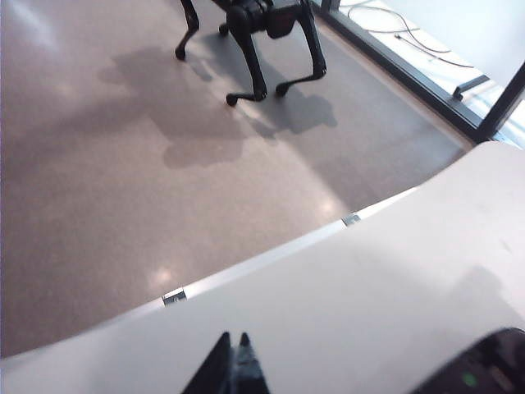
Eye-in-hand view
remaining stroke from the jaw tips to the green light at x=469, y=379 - 13.5 centimetres
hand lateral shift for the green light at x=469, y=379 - right: 17.4 centimetres
